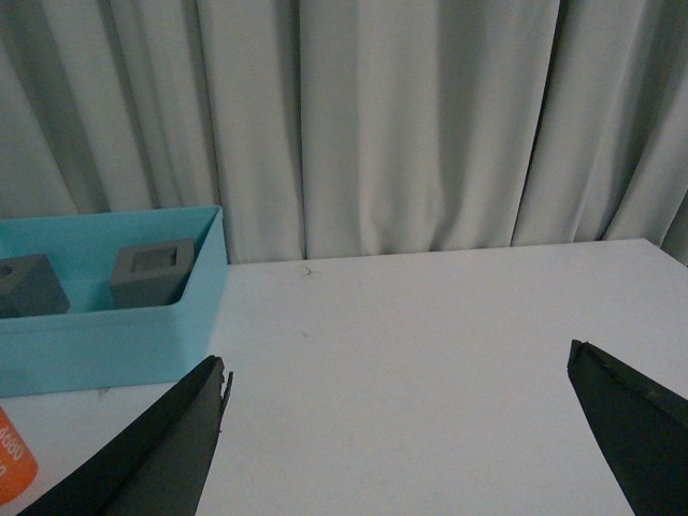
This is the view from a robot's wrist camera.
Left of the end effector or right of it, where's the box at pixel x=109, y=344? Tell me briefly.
The box at pixel x=109, y=344? left.

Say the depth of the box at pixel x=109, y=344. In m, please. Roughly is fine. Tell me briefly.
About 0.41 m from the camera.

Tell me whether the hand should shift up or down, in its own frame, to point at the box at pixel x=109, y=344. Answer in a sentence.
It's down in the gripper's frame.

